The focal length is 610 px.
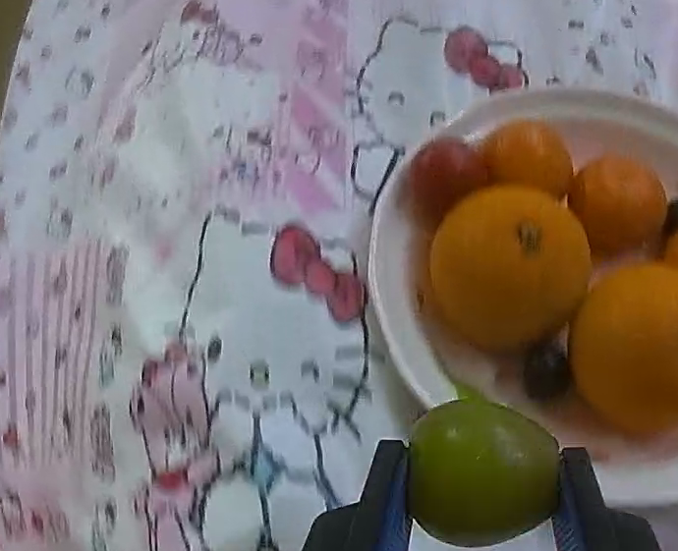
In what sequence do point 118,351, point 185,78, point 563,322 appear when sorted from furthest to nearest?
1. point 185,78
2. point 118,351
3. point 563,322

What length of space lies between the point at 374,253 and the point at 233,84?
122 millimetres

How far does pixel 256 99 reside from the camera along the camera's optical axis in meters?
0.287

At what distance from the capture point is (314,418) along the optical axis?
0.215 metres

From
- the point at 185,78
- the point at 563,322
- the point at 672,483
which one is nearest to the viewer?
the point at 672,483

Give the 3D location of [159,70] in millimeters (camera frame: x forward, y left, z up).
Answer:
(299, 98, 107)

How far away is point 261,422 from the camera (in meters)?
0.210

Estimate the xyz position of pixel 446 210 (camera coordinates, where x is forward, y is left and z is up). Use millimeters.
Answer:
(241, -43, 26)

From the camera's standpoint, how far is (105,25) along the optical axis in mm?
318

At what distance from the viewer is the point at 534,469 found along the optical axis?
0.103 meters

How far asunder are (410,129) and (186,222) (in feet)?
0.379

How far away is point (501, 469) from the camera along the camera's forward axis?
0.102 metres

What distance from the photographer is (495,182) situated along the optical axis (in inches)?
9.53

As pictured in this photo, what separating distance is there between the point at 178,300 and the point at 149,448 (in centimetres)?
5.8

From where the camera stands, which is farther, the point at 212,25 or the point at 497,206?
the point at 212,25

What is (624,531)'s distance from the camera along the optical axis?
3.17 inches

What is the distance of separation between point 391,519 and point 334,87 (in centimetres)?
23.7

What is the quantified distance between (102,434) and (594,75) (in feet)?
0.967

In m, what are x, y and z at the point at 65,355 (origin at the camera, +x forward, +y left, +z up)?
(0.264, 0.131, -0.035)

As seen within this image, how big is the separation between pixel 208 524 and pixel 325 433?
0.054m

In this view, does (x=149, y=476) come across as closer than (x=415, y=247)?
Yes

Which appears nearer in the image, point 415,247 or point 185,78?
point 415,247

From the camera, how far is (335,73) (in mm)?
298
